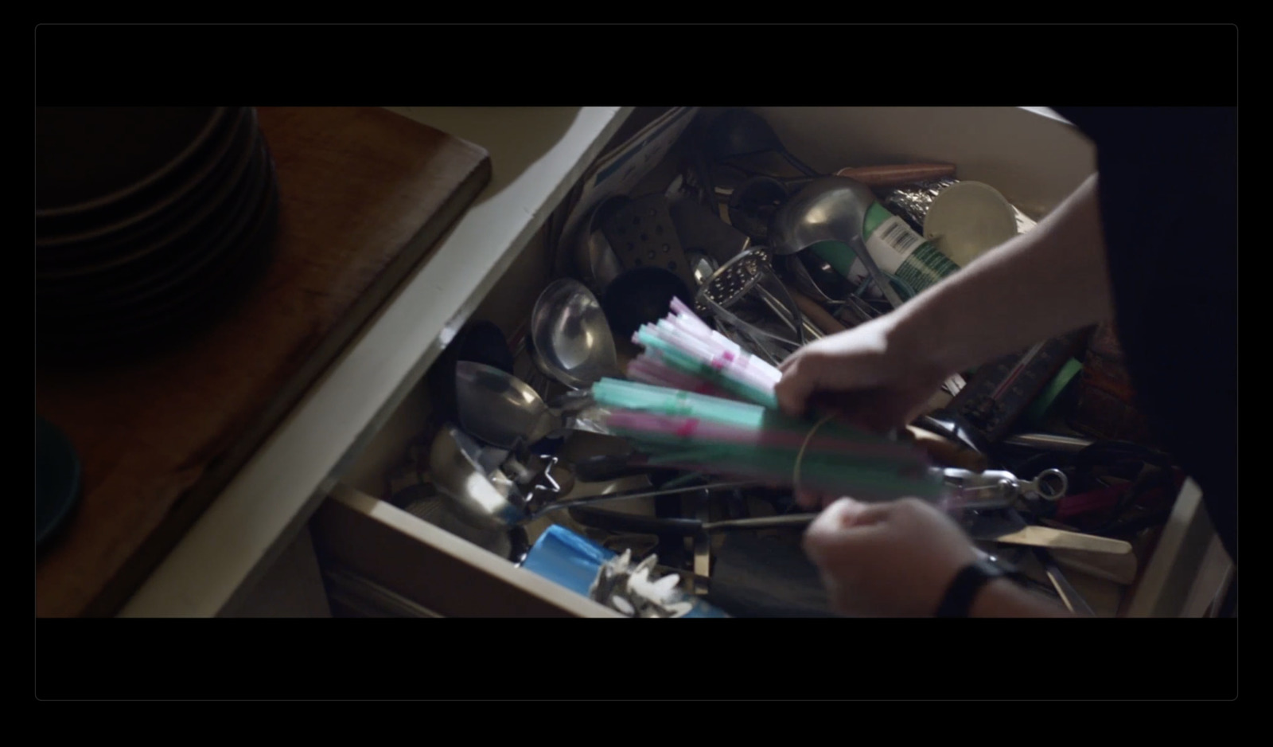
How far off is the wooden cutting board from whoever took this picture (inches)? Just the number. 25.9
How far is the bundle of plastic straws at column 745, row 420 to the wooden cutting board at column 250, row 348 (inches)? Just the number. 10.9
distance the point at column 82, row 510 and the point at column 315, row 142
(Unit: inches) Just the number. 10.3
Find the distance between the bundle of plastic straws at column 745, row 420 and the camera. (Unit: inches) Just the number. 29.1
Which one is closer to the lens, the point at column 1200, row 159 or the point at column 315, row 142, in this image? point at column 1200, row 159
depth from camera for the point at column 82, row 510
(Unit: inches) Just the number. 23.7
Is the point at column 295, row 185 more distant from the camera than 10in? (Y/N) Y
